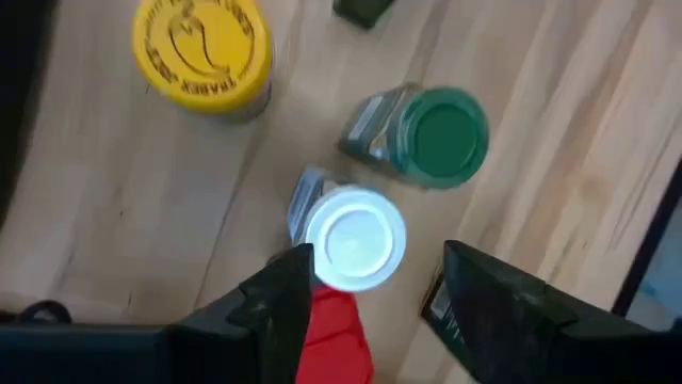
[request] From the camera's view, does the yellow-lidded jar seen at column 200, row 52 sit to the right or to the left of the white-lidded jar seen at column 354, row 237?
[reply] Left.
[request] Would shifting the green-lidded jar seen at column 439, row 136 to the right be the way to align it with the stationary gripper?
[reply] No.
[request] In which vertical direction, as seen in the image, should the gripper move to get farther from the green-lidded jar seen at column 439, row 136?
[reply] Down.
[request] Vertically in the image, from the white-lidded jar seen at column 354, row 237 to the yellow-lidded jar seen at column 200, row 52: up or down?
[reply] Up.
